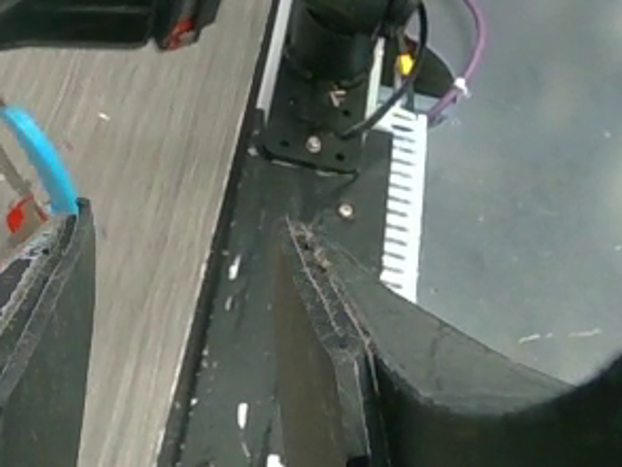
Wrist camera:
Depth-wise, the surface at [455, 368] or the surface at [402, 39]: which comes first?
Options: the surface at [455, 368] | the surface at [402, 39]
the surface at [455, 368]
quick q: the surface at [187, 1] farther from cam than the surface at [52, 113]?
Options: No | Yes
No
For the surface at [395, 463] and the surface at [71, 313], which is farther from the camera?
Options: the surface at [395, 463] | the surface at [71, 313]
the surface at [71, 313]
Depth of the surface at [249, 264] from the viewer?
Options: 21 inches | 13 inches
21 inches
Please determine how far apart the surface at [455, 368] and the surface at [249, 264] are.
Options: 36 inches | 73 inches | 18 inches
18 inches
